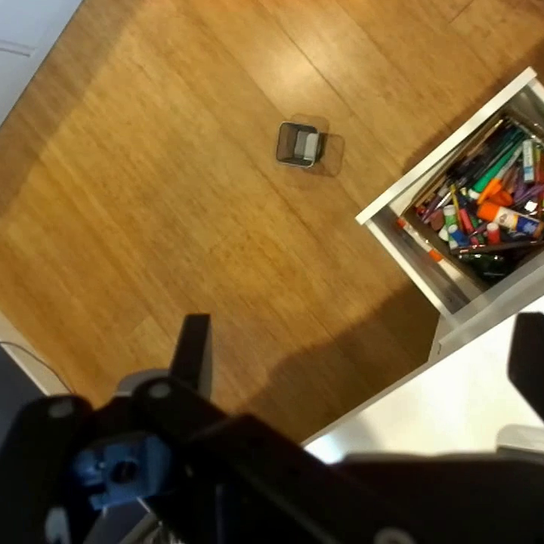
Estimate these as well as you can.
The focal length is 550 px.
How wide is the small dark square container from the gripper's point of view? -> 0.111 m
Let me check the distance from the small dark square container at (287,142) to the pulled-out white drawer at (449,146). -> 0.580 m
